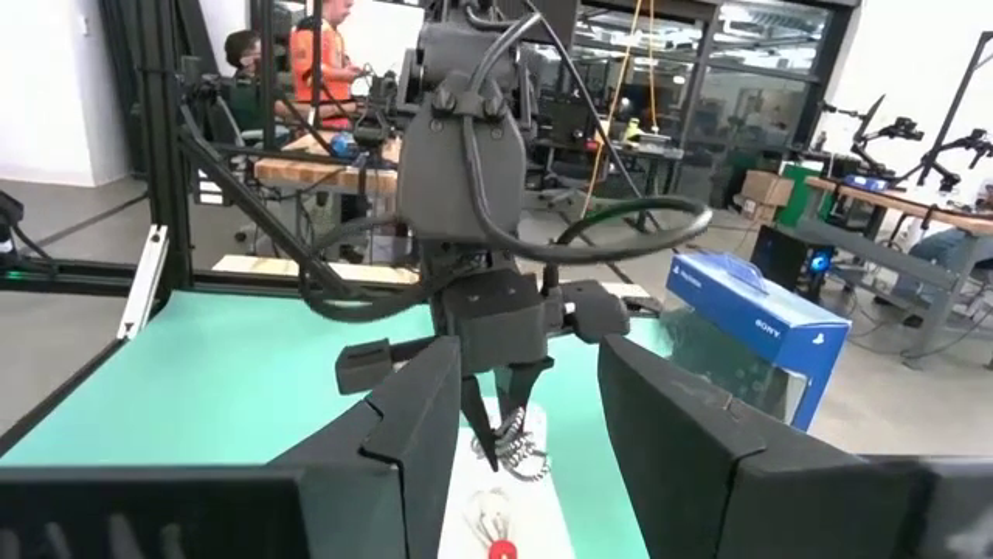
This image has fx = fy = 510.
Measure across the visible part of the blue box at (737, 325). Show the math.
Real size ≈ 17.4 cm
Edges: (668, 286), (828, 377)
Size in pixels = √((828 − 668)² + (377 − 286)²) = 184 px
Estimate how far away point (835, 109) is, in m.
3.975
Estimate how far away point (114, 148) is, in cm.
392.1
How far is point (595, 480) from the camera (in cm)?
47.2
